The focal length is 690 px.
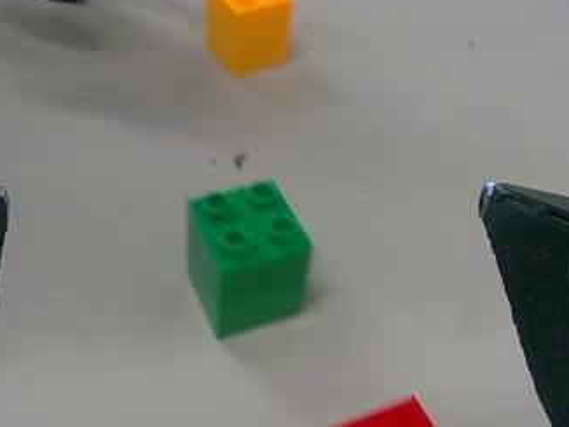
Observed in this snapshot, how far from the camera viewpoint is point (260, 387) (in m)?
0.218

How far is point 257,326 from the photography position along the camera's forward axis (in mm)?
232

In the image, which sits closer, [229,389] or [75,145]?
[229,389]

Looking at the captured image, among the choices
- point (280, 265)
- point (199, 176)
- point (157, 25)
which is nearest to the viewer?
point (280, 265)

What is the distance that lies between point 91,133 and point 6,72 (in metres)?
0.064

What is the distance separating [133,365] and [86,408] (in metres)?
0.020

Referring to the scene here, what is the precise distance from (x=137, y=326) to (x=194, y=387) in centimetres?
2.9

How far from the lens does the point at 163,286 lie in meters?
0.239

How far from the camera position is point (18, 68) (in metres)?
0.312

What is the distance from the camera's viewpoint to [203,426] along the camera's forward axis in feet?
0.681

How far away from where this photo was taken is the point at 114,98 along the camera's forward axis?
304 millimetres

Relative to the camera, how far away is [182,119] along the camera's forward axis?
298mm

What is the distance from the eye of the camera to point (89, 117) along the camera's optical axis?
29.4 centimetres

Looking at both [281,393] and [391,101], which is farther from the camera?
[391,101]

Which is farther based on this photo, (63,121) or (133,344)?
(63,121)

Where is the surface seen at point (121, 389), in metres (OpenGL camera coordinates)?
(-0.050, -0.053, -0.212)

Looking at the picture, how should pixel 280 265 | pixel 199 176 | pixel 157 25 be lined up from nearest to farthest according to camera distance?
pixel 280 265 < pixel 199 176 < pixel 157 25

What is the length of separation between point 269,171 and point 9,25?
0.168 meters

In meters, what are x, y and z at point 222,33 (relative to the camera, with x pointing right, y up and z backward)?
(-0.029, 0.084, -0.316)

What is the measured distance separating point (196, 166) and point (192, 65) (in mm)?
70

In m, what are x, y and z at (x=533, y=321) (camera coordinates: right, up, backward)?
(0.032, -0.014, -0.097)

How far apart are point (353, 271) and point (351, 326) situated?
0.90 inches

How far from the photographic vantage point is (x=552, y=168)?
0.295 m
